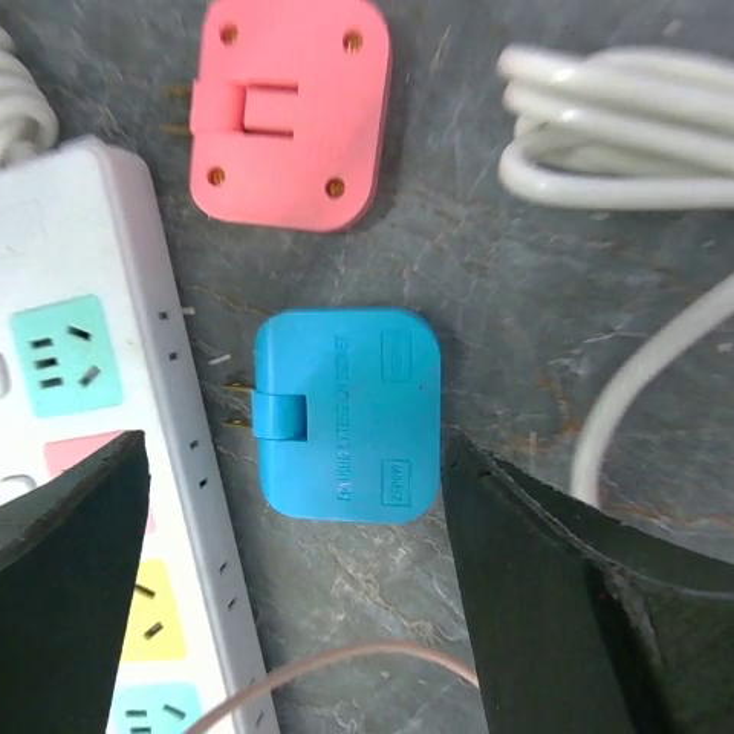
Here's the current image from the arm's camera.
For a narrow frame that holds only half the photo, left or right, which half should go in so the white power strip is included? left
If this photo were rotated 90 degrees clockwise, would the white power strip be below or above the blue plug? above
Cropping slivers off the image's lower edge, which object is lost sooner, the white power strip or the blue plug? the blue plug
